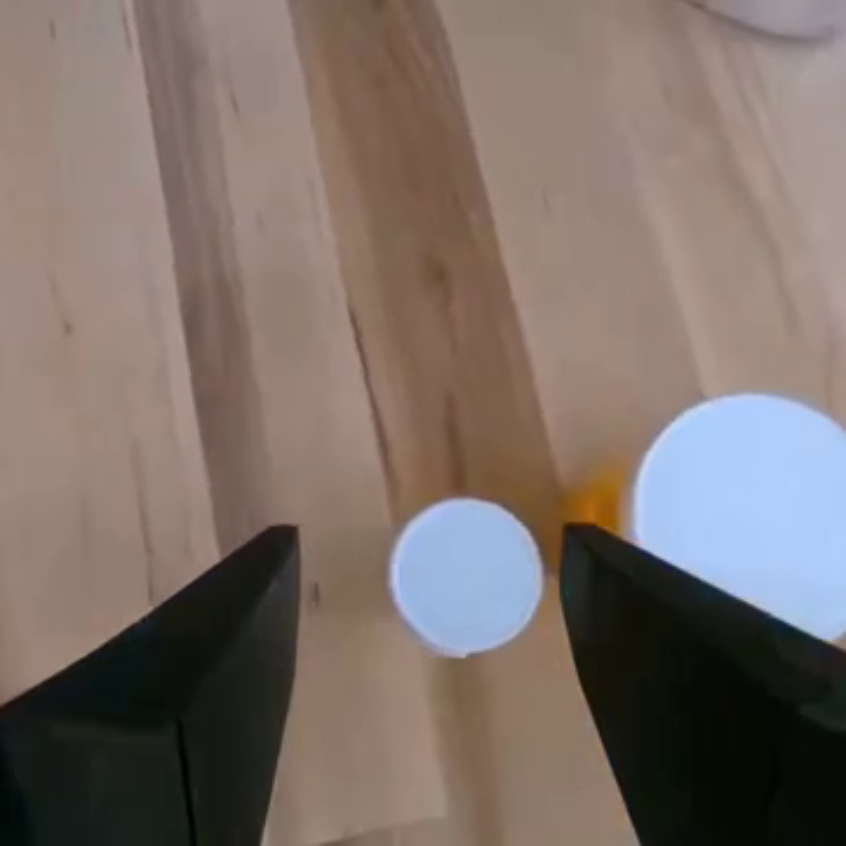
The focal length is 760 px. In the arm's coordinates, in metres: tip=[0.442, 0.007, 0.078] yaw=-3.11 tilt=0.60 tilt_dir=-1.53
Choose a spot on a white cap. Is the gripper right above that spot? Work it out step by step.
White cap: pixel (464, 562)
Spot straight below the gripper: (430, 560)
Gap right in the image ~ 0.006 m
Gap up in the image ~ 0.000 m
Image right, in the arm's axes = (cos(yaw), sin(yaw)) = (cos(-3.11), sin(-3.11)) = (-1.000, -0.032)
Image up, in the arm's axes = (-sin(yaw), cos(yaw)) = (0.032, -1.000)
Move = gap right * image right + gap up * image up = 0.006 * (-1.000, -0.032) + 0.000 * (0.032, -1.000) = (-0.006, 0.000) m
Goal = tip + move = (0.442, 0.007) + (-0.006, 0.000) = (0.436, 0.007) m
Distance to move = sqrt((-0.006)**2 + 0.000**2) = 0.006 m
Lined up (within 0.02 m)? 0.006 < 0.02, so yes
